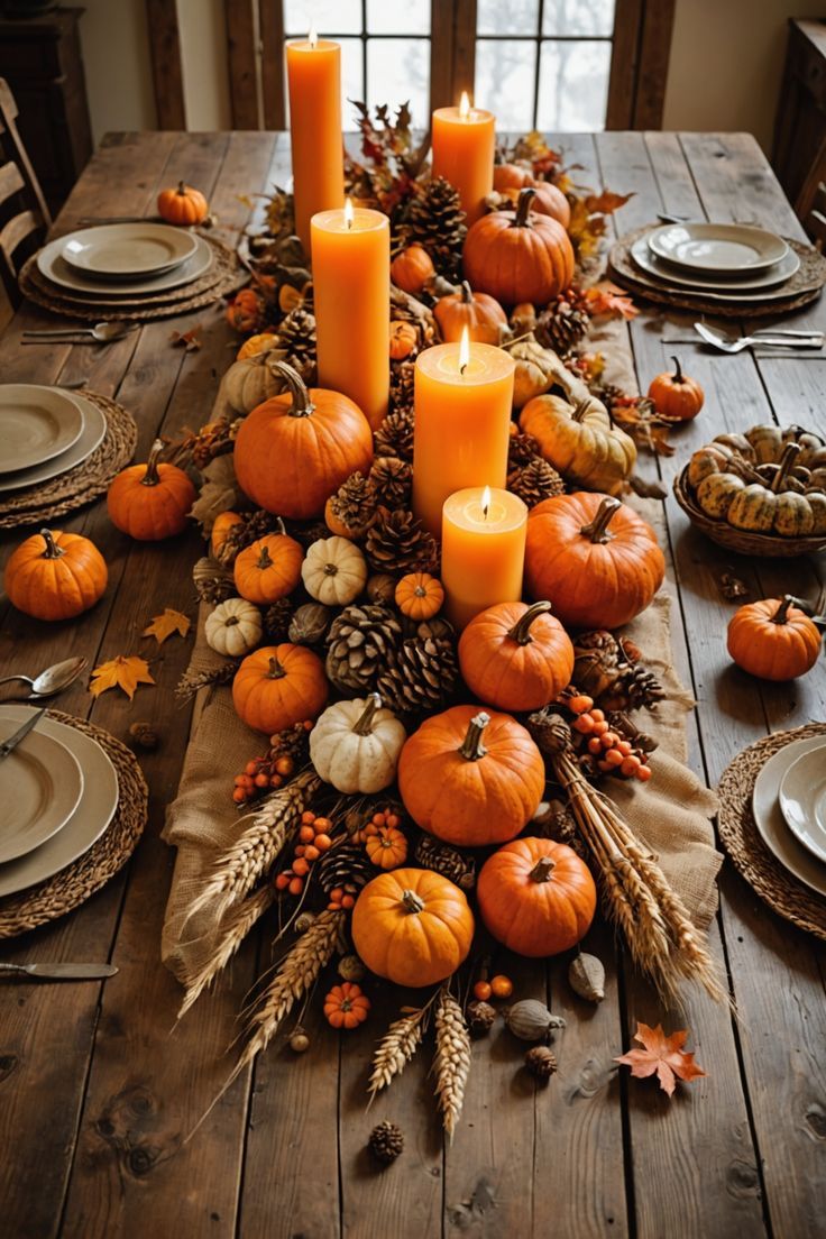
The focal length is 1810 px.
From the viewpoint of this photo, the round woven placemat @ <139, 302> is 8.5 feet away.
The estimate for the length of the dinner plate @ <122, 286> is 0.8 feet.
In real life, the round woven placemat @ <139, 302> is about 1.0 feet long.
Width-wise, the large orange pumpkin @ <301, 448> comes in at 0.5 feet.
